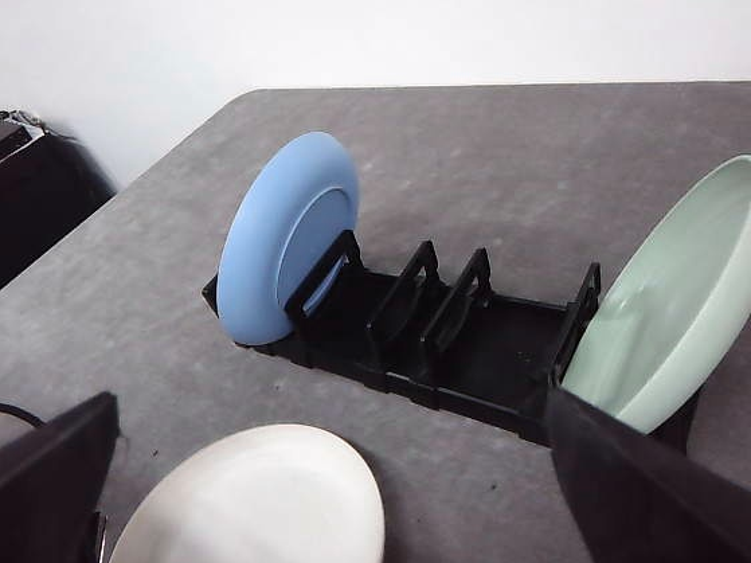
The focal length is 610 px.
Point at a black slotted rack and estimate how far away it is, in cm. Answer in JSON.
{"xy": [430, 345], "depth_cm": 45.0}
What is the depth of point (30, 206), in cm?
169.0
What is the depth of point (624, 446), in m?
0.09
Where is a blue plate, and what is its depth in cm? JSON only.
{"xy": [281, 233], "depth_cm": 46.8}
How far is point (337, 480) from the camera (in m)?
0.45
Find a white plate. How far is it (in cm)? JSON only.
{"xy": [247, 513], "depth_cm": 46.7}
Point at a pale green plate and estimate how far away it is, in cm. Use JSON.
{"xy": [676, 301], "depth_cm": 41.0}
